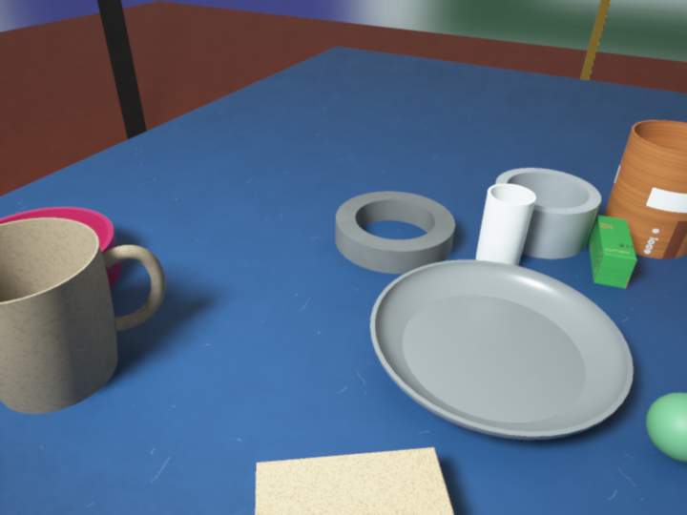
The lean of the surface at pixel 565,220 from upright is 0 deg.
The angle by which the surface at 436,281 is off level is 37 deg.
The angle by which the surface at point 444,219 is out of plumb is 90 deg.
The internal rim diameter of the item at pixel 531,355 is 0.173 m.
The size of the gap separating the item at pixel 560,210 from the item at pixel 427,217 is 0.043 m.
